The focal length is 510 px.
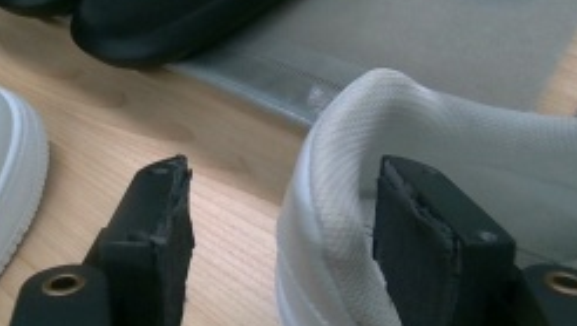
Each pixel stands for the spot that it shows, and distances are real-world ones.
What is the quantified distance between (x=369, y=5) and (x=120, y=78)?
0.474ft

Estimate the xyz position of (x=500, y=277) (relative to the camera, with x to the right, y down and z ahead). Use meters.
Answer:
(0.030, 0.016, 0.075)

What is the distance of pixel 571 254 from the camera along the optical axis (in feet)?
0.617

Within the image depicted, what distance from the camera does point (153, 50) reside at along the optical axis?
0.254 meters

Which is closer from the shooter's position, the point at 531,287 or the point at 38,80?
the point at 531,287

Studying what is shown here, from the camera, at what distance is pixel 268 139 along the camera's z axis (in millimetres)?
249

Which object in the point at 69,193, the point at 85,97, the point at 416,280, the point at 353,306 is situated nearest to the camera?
the point at 416,280

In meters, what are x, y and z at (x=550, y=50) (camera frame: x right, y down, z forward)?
(0.122, -0.053, 0.251)

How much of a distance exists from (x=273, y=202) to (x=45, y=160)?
116 millimetres

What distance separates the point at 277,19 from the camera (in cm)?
28.5

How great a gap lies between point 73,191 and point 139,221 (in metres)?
0.192

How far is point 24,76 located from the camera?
0.984 feet

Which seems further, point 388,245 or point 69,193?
point 69,193

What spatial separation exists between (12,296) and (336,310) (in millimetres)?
176

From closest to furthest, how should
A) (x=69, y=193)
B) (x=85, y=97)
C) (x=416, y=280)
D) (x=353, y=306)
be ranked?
(x=416, y=280) → (x=353, y=306) → (x=69, y=193) → (x=85, y=97)

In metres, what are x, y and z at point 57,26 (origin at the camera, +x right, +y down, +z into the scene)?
(-0.151, -0.089, 0.321)

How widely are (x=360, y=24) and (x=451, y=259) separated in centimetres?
21.9

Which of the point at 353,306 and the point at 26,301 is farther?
the point at 353,306

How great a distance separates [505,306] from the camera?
0.075 metres

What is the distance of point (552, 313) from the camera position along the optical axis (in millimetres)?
66

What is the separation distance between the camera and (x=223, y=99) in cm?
26.7

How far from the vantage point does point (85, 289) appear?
66 millimetres

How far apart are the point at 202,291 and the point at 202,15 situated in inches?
5.38
